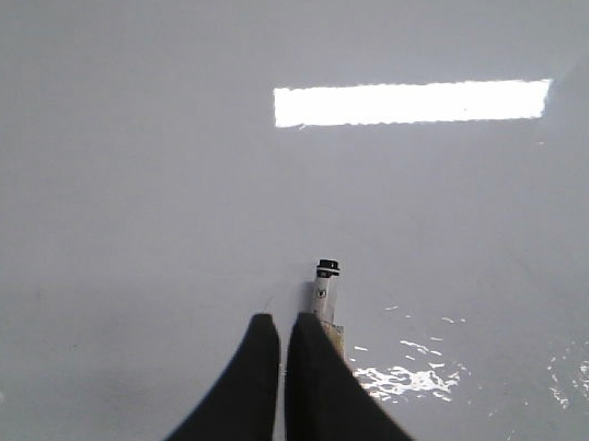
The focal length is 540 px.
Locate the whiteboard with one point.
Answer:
[154,155]

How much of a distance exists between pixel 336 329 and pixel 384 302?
0.044m

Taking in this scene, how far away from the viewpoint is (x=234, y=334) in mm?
366

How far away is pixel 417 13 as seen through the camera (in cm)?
42.4

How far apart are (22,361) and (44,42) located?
22.7 centimetres

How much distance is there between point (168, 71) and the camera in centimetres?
40.0

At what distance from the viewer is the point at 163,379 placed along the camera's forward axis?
356 mm

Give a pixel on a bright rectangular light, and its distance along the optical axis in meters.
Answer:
(413, 102), 0.412 meters

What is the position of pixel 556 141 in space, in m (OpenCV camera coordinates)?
(0.200, -0.060, 0.416)

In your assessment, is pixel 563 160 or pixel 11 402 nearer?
pixel 11 402

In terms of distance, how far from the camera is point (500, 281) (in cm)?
39.3

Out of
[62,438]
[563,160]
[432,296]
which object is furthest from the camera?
[563,160]

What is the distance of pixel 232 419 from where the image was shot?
0.076m

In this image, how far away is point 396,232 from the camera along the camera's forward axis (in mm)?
393

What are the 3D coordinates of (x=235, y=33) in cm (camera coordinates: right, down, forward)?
(-4.5, -14.4, 41.0)

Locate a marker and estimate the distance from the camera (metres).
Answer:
(327, 288), 0.352 metres

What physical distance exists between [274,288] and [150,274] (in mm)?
85

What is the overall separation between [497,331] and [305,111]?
0.208 m

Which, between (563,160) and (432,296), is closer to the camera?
(432,296)

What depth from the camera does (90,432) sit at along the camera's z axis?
34.4cm
